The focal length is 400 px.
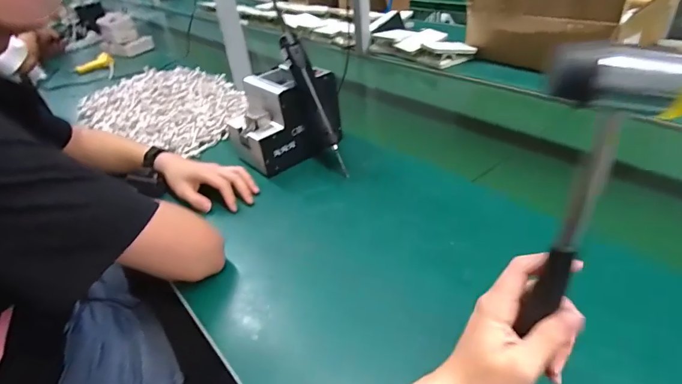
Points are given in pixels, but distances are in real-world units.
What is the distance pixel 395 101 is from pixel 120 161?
792 mm

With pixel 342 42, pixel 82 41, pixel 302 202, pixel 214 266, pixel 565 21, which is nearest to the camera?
pixel 214 266

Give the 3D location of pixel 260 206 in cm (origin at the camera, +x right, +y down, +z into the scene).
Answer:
(-13.5, 2.4, 66.9)

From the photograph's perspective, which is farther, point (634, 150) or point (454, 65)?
point (454, 65)

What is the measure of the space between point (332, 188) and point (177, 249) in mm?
282

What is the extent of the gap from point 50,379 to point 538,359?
66.0 centimetres

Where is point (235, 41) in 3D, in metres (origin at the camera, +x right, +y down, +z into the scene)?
(-0.272, -0.386, 1.024)

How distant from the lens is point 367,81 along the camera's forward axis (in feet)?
4.232

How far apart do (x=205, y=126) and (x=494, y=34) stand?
2.570 feet

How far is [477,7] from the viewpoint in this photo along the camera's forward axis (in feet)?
3.580

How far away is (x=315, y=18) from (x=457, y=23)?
0.592 m

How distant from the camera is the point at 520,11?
1.001 meters

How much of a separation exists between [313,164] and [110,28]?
1424 millimetres

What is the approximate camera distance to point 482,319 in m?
0.299

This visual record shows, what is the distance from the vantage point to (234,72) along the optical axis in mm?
1063

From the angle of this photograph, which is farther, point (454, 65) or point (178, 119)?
point (454, 65)

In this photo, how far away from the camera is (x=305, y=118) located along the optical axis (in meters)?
0.726

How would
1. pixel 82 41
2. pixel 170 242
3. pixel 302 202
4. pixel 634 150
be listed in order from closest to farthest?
pixel 170 242
pixel 302 202
pixel 634 150
pixel 82 41

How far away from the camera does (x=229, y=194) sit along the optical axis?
659 millimetres

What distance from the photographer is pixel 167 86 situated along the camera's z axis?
3.767ft

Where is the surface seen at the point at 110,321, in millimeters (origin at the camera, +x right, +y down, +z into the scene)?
(-390, 219, 676)

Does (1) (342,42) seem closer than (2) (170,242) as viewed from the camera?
No

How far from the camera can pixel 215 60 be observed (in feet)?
4.825
